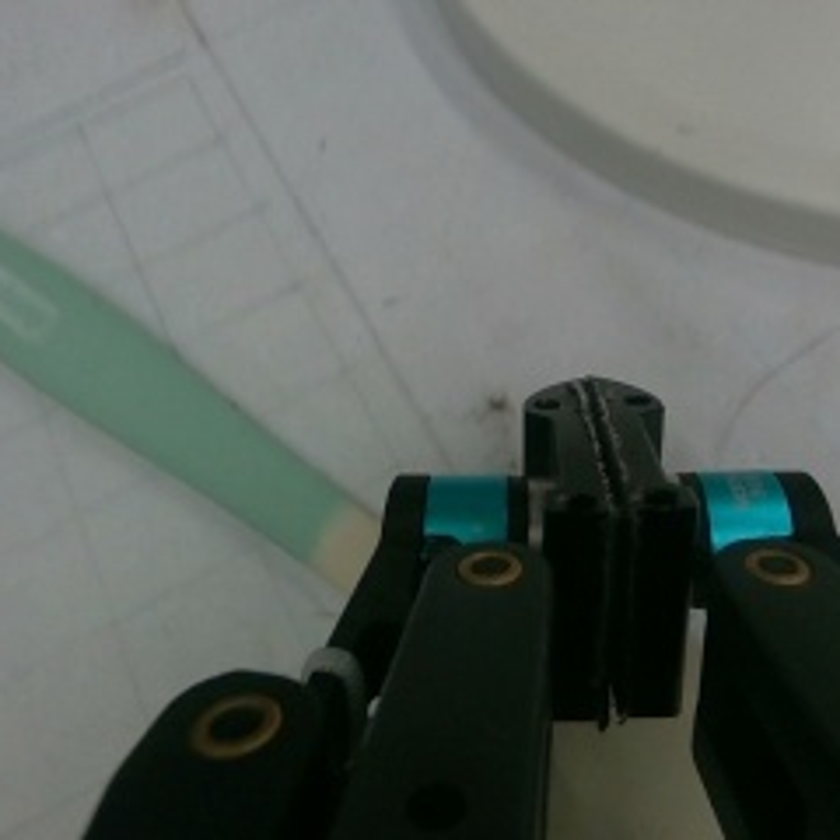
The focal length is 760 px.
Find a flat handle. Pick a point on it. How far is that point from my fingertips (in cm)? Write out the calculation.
Where the fingertips would meet: at (569, 462), depth: about 11.2 cm
Flat handle: at (96, 376), depth: about 12.8 cm
Forward = object depth - fingertip depth = 12.8 - 11.2 = 1.6 cm
Right of the fingertips: about -7.9 cm
Down from the fingertips: about -1.4 cm
Straight-line distance = sqrt(forward^2 + right^2 + down^2) = sqrt(1.6^2 + (-7.9)^2 + (-1.4)^2) = 8.2 cm
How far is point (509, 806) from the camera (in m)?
0.046
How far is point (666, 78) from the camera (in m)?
0.128
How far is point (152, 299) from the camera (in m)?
0.133
